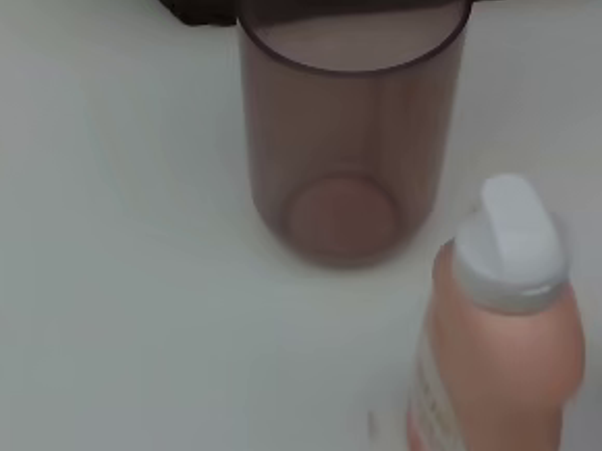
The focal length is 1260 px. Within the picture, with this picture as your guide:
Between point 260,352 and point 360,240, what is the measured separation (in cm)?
5.1

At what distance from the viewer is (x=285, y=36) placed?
0.38 meters

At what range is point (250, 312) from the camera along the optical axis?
1.438 ft

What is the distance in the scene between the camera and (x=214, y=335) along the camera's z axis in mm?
432

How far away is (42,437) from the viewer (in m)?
0.40

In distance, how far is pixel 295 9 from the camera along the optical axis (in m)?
0.39

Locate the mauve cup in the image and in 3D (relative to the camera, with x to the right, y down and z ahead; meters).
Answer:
(351, 86), at (0.014, -0.040, 0.369)

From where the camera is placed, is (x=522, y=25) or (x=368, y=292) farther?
(x=522, y=25)

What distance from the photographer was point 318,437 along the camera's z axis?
0.41 meters

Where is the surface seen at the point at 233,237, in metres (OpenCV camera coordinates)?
(-0.024, 0.004, 0.460)

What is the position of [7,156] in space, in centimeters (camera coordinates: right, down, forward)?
(-11.3, -2.6, 48.1)

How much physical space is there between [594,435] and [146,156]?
193 millimetres

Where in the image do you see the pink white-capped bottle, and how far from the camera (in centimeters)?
(497, 377), 32.1 centimeters

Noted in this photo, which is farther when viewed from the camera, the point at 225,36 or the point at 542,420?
the point at 225,36

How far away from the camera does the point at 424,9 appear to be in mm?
388

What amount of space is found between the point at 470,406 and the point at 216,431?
0.340 feet

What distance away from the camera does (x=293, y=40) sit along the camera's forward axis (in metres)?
0.39
